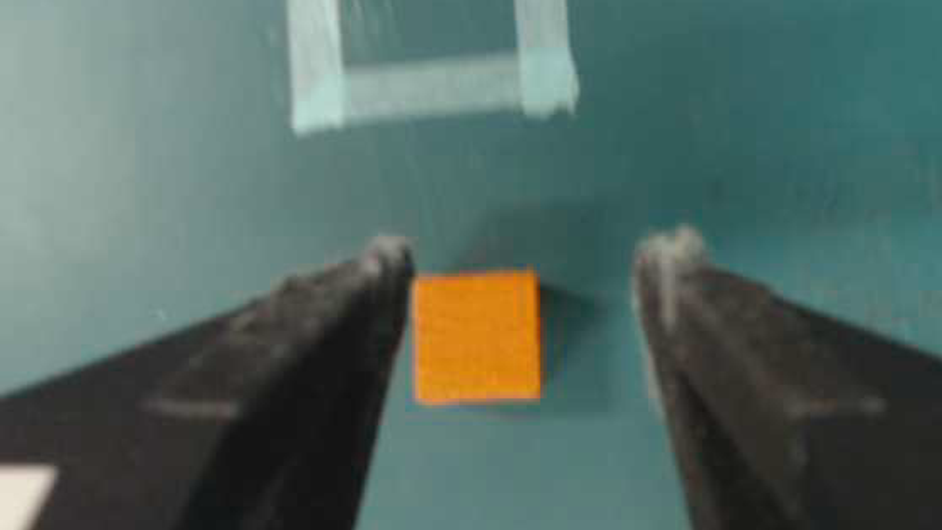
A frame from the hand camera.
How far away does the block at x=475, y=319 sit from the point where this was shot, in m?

Depth: 0.215 meters.

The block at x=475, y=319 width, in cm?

Best guess: 2.5 centimeters.

